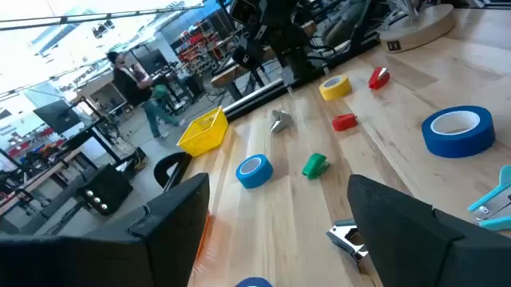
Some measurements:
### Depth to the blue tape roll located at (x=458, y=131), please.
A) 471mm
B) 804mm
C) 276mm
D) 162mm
C) 276mm

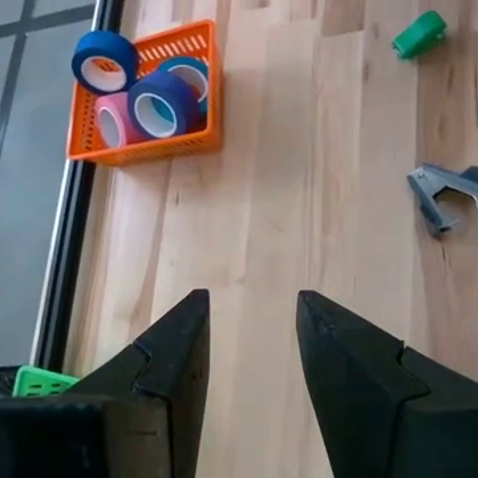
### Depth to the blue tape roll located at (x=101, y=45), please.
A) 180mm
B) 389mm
B) 389mm

